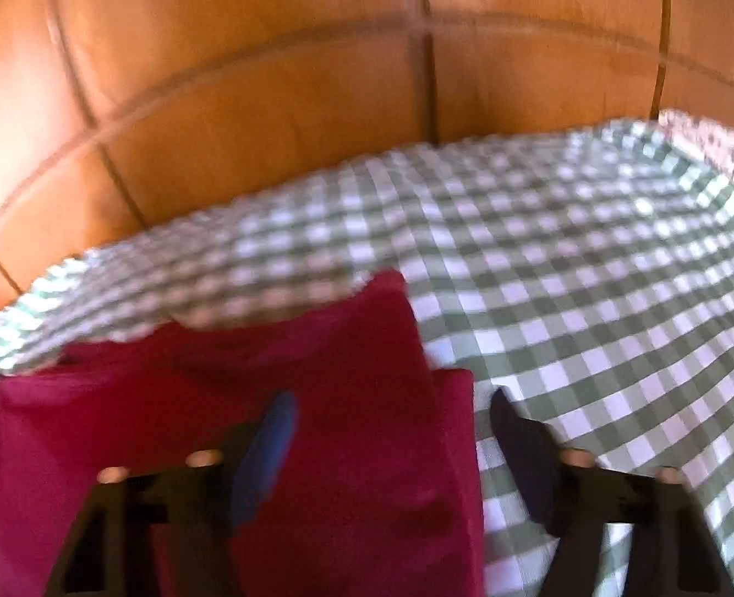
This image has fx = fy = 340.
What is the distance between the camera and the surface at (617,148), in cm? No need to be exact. 28 cm or so.
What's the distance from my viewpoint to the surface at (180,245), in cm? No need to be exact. The camera is 28 cm from the surface at (180,245).
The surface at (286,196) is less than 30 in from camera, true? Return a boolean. true
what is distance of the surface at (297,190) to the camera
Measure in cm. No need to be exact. About 31 cm from the camera.
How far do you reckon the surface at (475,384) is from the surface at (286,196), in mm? Close to 235 mm.
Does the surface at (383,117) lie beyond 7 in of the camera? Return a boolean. true
